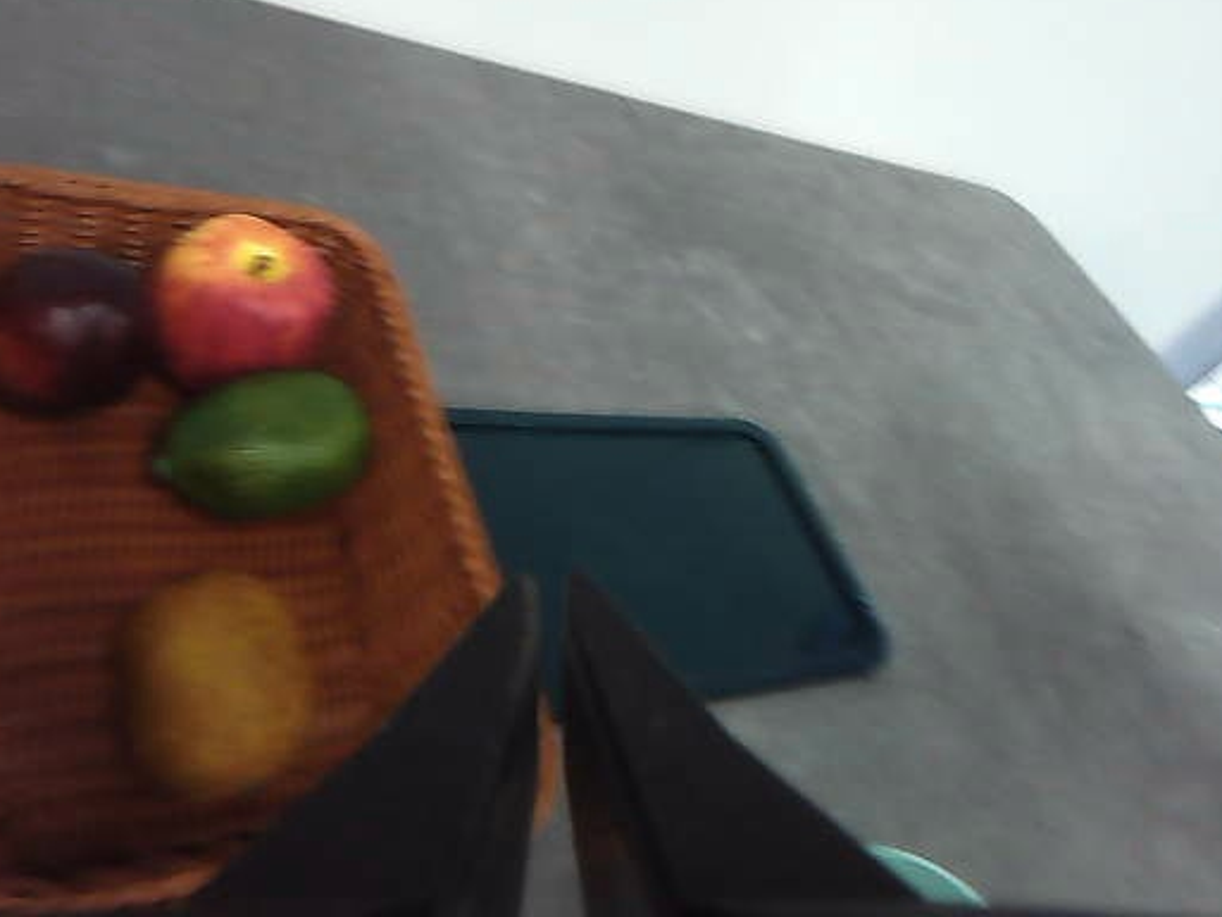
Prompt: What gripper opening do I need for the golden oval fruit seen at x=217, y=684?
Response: 5.6cm

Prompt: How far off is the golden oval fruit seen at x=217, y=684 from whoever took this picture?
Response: I'd say 32.7cm.

